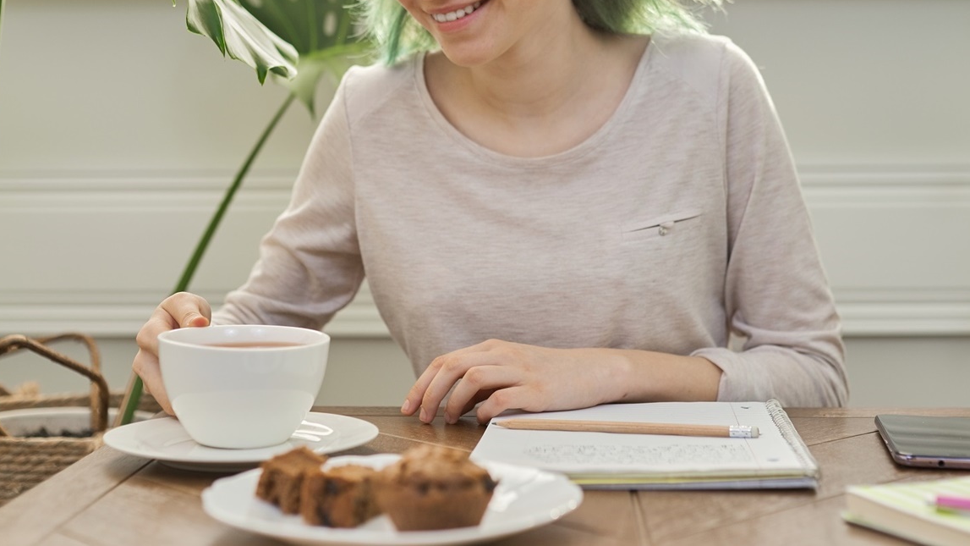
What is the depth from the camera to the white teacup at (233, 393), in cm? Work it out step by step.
Edges: (160, 369), (326, 369)
True span parallel to the image plane ≈ 10.7 cm
Span in the image = 326 - 160 = 166 px
Focal length ≈ 1170 px
Depth = focal length × true span / span in the image = 1170 × 10.7 / 166 = 75.4 cm
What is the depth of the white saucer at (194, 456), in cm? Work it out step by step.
Edges: (105, 443), (378, 435)
True span parallel to the image plane ≈ 18.4 cm
Span in the image = √((378 - 105)² + (443 - 435)²) = 273 px
Depth = focal length × true span / span in the image = 1170 × 18.4 / 273 = 78.9 cm
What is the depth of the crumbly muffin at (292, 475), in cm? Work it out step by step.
Edges: (303, 446), (273, 505)
True span parallel to the image plane ≈ 3.4 cm
Span in the image = √((303 - 273)² + (505 - 446)²) = 66 px
Depth = focal length × true span / span in the image = 1170 × 3.4 / 66 = 60.3 cm
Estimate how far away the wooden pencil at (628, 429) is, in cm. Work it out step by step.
Edges: (497, 422), (760, 432)
True span parallel to the image plane ≈ 18.2 cm
Span in the image = √((760 - 497)² + (432 - 422)²) = 263 px
Depth = focal length × true span / span in the image = 1170 × 18.2 / 263 = 81.0 cm
